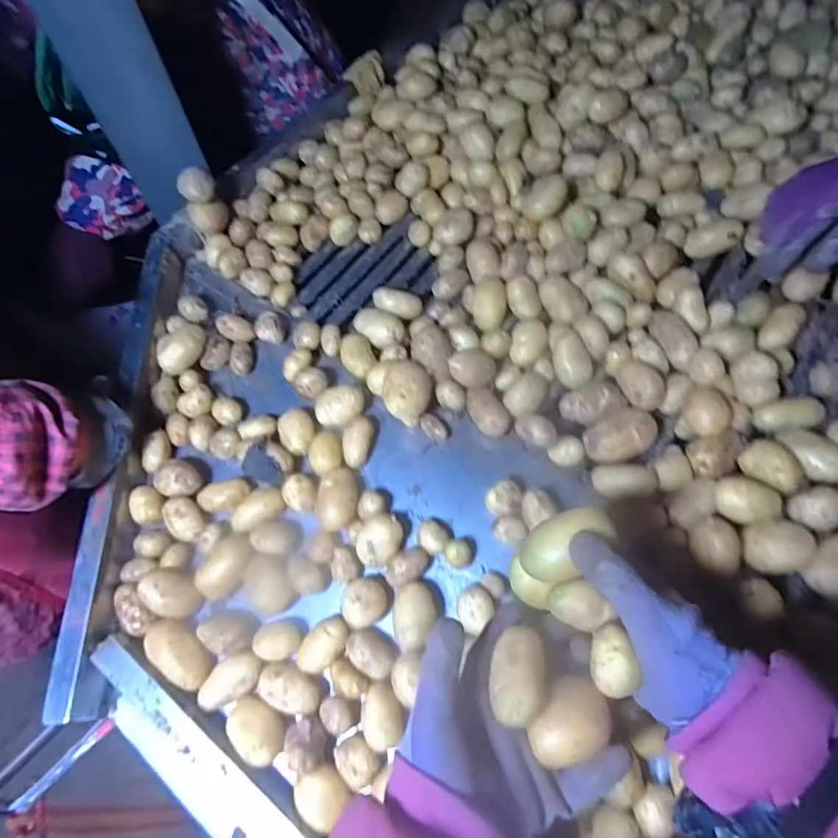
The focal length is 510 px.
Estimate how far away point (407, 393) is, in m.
0.516
